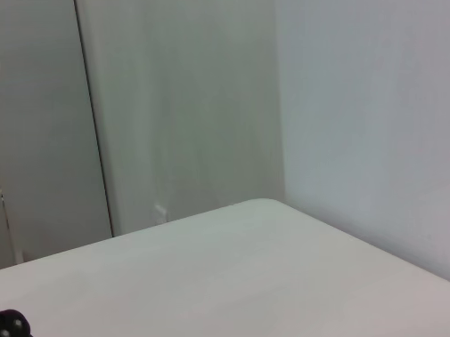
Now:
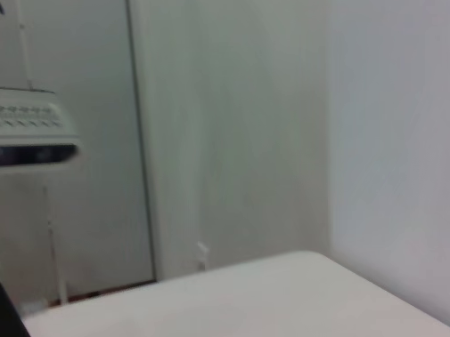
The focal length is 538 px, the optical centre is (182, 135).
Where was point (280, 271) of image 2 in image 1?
[233, 217]
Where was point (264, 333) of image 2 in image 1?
[217, 277]
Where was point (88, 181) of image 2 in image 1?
[40, 149]
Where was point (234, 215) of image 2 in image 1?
[189, 173]
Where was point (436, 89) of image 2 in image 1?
[382, 19]
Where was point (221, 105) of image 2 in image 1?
[171, 61]
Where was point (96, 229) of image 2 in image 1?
[51, 197]
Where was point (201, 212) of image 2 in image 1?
[157, 172]
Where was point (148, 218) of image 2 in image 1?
[104, 183]
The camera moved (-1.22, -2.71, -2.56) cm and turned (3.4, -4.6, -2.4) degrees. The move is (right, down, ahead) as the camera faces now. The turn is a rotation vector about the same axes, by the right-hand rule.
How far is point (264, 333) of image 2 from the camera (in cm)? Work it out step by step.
In image 1: (217, 277)
Lens distortion: small
Without the rotation = (217, 277) rotated by (-3.4, 4.6, 2.4) degrees = (255, 315)
Disparity in y = 315 - 333 = -18 px
Pixels from centre = 315 - 135 = 180 px
Depth = (focal length * move down - pixels from centre * move ahead) / disparity = (538 * (-2.71) - 180 * (-2.56)) / (-18) = (-1457.98 - (-460.8)) / (-18) = -997.18 / (-18) = 55.4 cm
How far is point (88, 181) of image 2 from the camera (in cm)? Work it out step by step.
In image 1: (40, 149)
Lens distortion: small
Without the rotation = (40, 149) rotated by (-3.4, 4.6, 2.4) degrees = (84, 176)
Disparity in y = 176 - 181 = -5 px, too small to triangulate
Depth by eye: about 212.4 cm
